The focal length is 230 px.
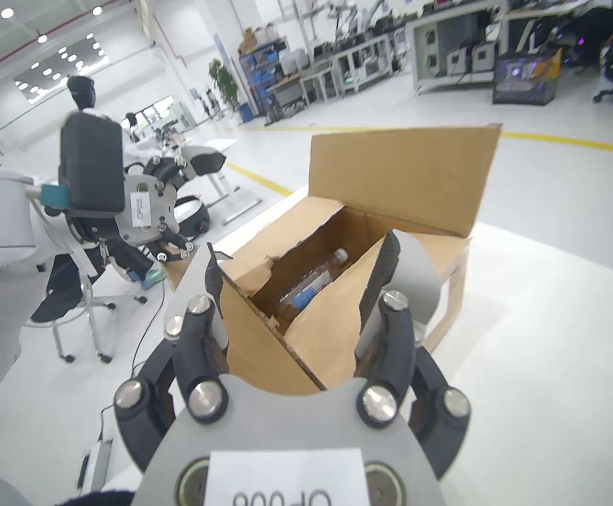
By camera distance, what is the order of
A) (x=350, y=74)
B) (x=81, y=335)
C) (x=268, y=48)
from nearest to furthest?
(x=81, y=335)
(x=350, y=74)
(x=268, y=48)

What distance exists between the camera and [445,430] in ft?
0.201

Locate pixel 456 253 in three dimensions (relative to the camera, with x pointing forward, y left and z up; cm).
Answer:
(24.3, -17.7, -0.7)

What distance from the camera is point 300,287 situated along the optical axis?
18.62 inches

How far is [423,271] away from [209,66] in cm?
771.8

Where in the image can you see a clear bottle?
(310, 287)

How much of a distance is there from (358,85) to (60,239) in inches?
216.79

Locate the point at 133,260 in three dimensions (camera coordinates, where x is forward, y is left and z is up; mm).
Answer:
(1876, 1319, -106)

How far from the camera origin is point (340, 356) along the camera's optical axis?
222 mm

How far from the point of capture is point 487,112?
6.544 feet

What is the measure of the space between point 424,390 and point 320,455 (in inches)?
1.87

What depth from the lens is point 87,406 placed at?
1.281 m

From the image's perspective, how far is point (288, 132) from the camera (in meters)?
4.244

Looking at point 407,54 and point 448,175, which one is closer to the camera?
point 448,175

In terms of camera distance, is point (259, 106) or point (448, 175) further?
point (259, 106)

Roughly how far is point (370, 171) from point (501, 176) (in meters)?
1.597

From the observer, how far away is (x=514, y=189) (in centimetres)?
124.6

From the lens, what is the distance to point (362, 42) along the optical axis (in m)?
4.339
